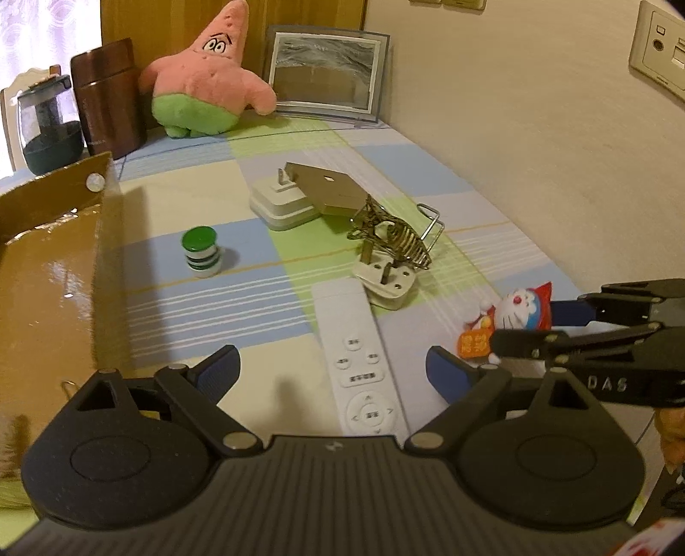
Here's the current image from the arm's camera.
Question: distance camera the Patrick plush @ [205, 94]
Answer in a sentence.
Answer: In camera coordinates, the Patrick plush @ [205, 94] has a depth of 38.8 cm.

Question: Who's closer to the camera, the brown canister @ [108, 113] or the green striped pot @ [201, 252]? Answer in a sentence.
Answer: Of the green striped pot @ [201, 252] and the brown canister @ [108, 113], the one nearer the lens is the green striped pot.

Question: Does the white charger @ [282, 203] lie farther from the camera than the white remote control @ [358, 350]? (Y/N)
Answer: Y

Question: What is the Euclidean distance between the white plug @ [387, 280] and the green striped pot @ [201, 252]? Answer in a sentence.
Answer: From the white plug @ [387, 280] to the green striped pot @ [201, 252] it is 14.7 cm.

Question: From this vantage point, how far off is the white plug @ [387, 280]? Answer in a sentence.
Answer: Along the camera's viewing axis, the white plug @ [387, 280] is 24.0 cm out.

